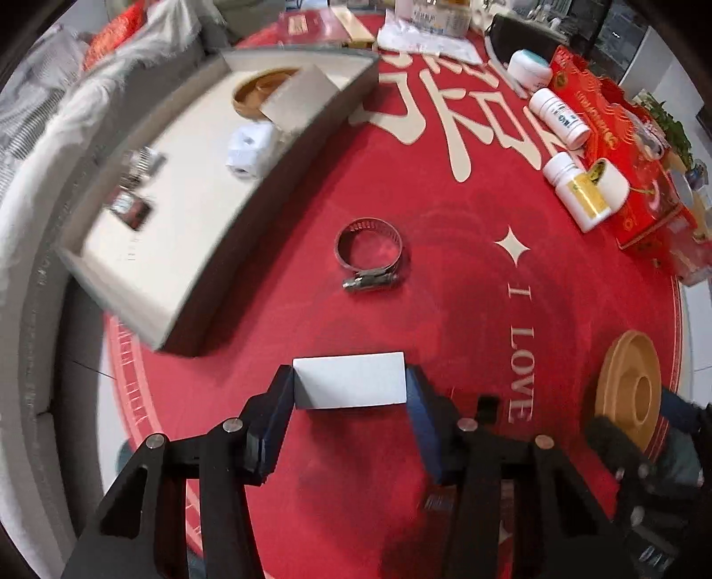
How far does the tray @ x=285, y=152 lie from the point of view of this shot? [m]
Around 0.134 meters.
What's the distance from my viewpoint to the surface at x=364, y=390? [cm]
Around 11.1 centimeters.
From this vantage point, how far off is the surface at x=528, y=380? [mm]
Around 132 millimeters.
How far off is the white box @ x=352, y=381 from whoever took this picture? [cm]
Around 11.2 centimeters.
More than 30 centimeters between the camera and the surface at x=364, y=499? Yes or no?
No.
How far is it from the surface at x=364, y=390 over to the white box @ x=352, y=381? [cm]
Around 0.6 centimeters.
